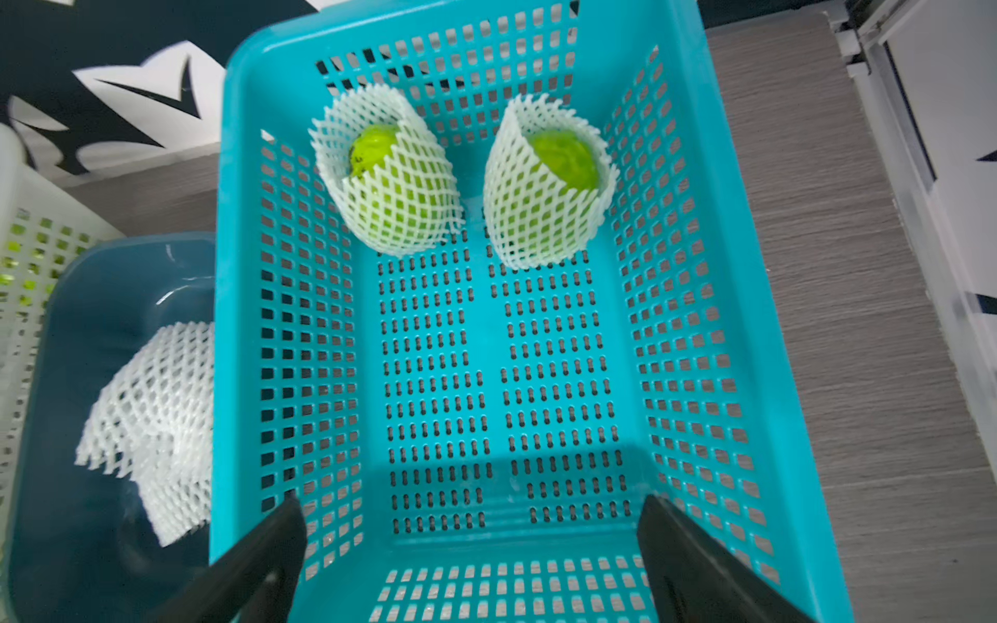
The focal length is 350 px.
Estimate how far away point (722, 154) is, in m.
0.156
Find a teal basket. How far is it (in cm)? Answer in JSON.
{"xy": [472, 407], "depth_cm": 26.1}
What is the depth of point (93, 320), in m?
0.258
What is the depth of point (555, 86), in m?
0.241
